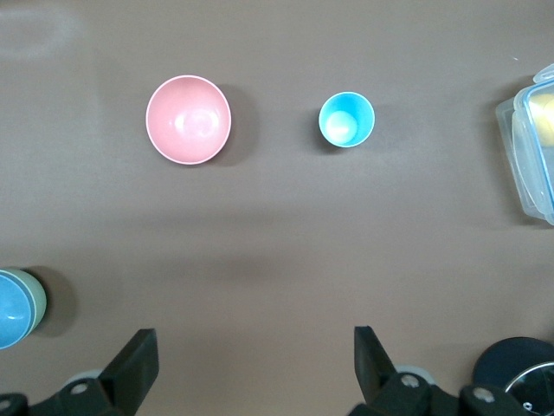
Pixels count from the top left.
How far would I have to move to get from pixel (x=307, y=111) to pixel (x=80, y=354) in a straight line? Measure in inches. 24.1
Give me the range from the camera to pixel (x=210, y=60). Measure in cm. 55.5
